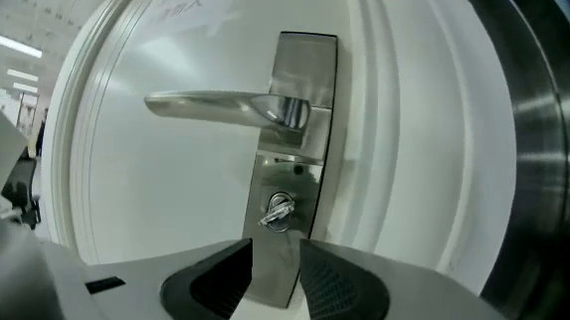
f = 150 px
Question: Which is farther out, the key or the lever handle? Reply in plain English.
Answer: When the key and the lever handle are compared by camera distance, the farther is the key.

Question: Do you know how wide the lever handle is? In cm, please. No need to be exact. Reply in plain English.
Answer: To grasp the lever handle, the gripper must open about 2 centimetres.

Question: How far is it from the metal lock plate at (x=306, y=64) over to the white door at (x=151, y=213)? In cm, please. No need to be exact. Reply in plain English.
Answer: The distance from the metal lock plate to the white door is 28 centimetres.

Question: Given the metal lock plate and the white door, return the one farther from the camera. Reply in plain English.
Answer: Between the white door and the metal lock plate, the one that lies farther from the camera is the white door.

